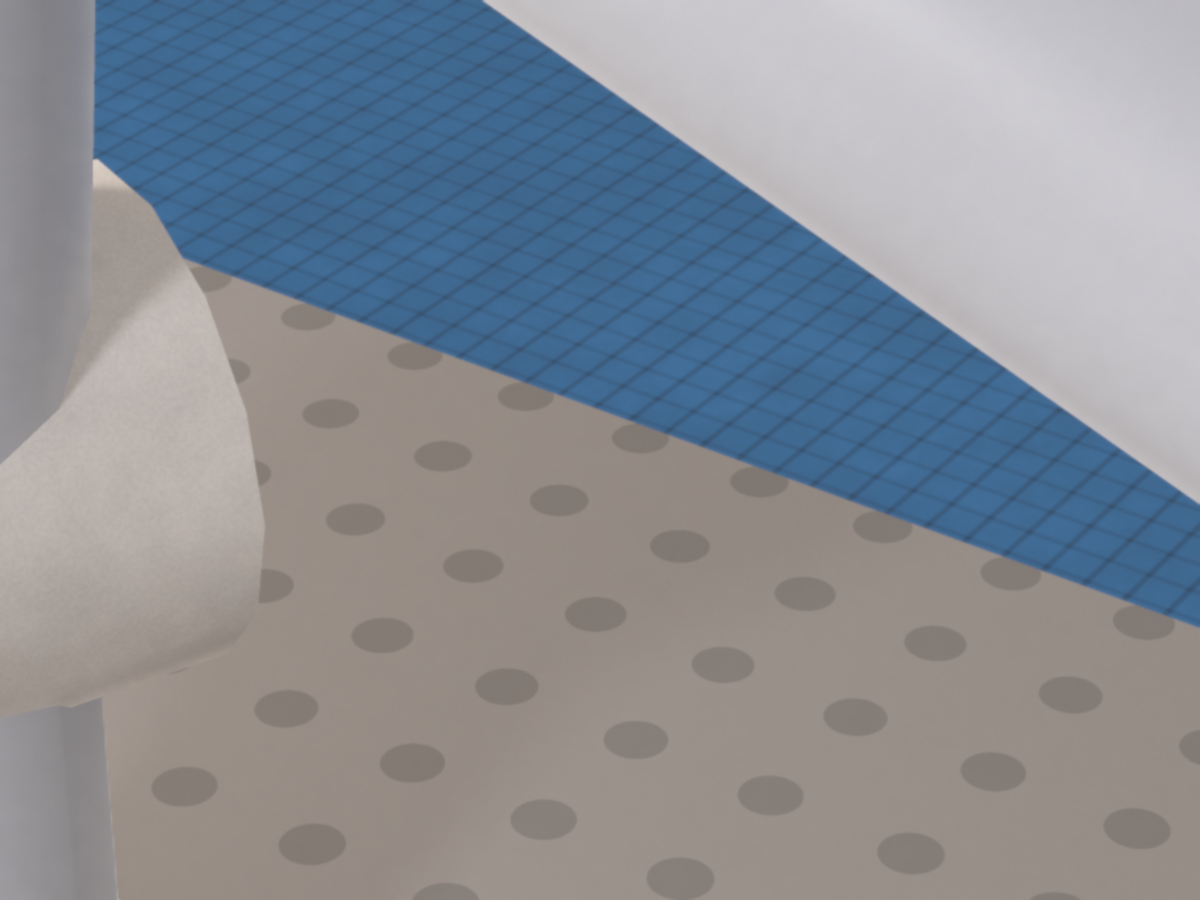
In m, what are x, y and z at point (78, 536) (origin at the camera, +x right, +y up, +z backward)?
(-0.094, -0.016, -0.678)

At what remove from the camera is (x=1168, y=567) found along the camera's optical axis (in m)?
2.269

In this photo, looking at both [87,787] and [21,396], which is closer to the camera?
[21,396]

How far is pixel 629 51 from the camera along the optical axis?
519 millimetres

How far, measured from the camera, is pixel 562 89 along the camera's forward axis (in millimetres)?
2816

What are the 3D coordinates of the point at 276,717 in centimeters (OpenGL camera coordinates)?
(-8.2, -6.8, -95.0)

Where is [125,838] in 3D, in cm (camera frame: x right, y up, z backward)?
(-11.5, -9.4, -90.7)

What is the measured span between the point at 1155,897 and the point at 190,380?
1.028ft

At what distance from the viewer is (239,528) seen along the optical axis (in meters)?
0.696

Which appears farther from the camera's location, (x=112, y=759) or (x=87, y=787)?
(x=112, y=759)

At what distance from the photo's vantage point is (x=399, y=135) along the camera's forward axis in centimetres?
275.0

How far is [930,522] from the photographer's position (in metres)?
2.310

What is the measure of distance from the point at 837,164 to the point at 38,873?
28.3cm

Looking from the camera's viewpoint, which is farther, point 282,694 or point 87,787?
point 282,694

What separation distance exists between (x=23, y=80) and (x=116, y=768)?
34.1 centimetres

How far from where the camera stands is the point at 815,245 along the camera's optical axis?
2.611 meters

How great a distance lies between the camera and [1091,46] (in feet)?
1.621

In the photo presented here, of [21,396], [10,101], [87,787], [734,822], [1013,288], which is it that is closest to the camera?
[1013,288]

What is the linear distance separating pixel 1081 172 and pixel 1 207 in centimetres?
21.4

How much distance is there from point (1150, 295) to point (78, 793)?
11.88 inches

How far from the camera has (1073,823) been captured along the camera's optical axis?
91.4 centimetres

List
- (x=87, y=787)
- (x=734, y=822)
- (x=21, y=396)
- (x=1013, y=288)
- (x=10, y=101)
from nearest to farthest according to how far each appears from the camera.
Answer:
(x=1013, y=288) < (x=10, y=101) < (x=21, y=396) < (x=87, y=787) < (x=734, y=822)

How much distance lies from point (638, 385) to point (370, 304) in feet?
0.685
